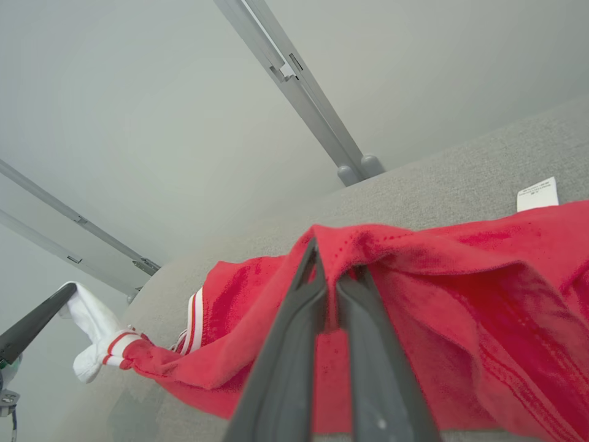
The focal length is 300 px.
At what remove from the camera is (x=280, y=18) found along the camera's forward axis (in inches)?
21.24

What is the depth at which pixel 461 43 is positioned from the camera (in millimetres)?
481

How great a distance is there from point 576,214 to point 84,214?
1.424 metres

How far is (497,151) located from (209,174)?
747 millimetres

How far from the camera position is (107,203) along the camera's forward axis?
1117 mm

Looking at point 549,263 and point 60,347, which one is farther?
point 60,347

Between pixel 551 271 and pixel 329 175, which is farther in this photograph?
pixel 329 175

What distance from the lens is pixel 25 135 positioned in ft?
3.156

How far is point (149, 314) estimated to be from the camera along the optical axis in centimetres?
53.9

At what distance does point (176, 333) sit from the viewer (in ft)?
1.398

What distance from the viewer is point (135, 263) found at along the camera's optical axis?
131.9 centimetres

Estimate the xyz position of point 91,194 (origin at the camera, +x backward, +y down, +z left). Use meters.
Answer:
(-1.101, -0.093, 0.704)

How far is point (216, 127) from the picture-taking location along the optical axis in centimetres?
75.6

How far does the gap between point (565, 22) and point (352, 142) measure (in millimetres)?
414

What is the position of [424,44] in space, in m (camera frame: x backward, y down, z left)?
(-0.500, -0.307, -0.225)

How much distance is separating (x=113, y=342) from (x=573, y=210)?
0.386 metres

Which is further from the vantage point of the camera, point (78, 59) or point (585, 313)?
point (78, 59)

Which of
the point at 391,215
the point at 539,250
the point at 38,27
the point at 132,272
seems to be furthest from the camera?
the point at 132,272

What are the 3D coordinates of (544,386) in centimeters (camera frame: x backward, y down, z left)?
(-12.9, 7.8, -11.7)

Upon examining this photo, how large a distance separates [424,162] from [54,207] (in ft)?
4.334

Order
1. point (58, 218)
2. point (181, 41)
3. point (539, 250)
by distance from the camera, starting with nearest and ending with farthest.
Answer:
1. point (539, 250)
2. point (181, 41)
3. point (58, 218)

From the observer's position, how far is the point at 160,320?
0.491m

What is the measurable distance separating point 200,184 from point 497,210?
82.1 centimetres
